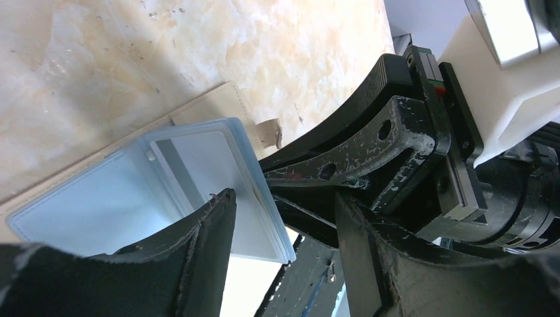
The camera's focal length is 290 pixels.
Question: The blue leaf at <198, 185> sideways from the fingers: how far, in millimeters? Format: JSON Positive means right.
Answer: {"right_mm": -48}

